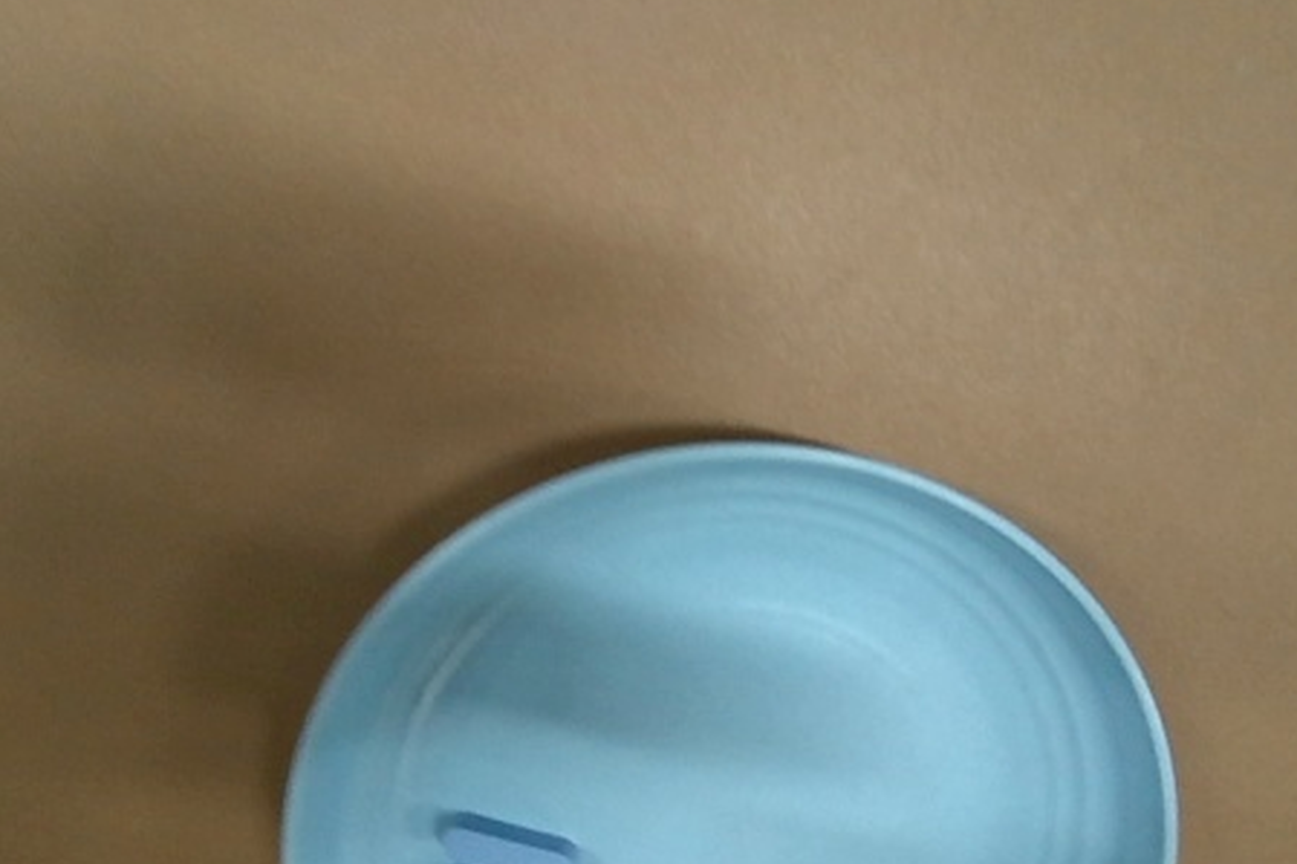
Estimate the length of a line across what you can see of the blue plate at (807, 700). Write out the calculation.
Physical size ≈ 19.5 cm
Opposite edges: (287, 840), (1174, 840)
Apparent size = 1174 - 287 = 887 px
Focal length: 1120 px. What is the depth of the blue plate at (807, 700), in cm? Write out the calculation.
Depth = focal length × physical size / apparent size = 1120 × 19.5 / 887 = 24.6 cm
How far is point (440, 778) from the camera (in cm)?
25.7
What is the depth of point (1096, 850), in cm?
26.2
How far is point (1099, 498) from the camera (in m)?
0.252
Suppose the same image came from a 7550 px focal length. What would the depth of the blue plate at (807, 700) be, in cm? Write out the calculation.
Depth = focal length × physical size / apparent size = 7550 × 19.5 / 887 = 166.0 cm
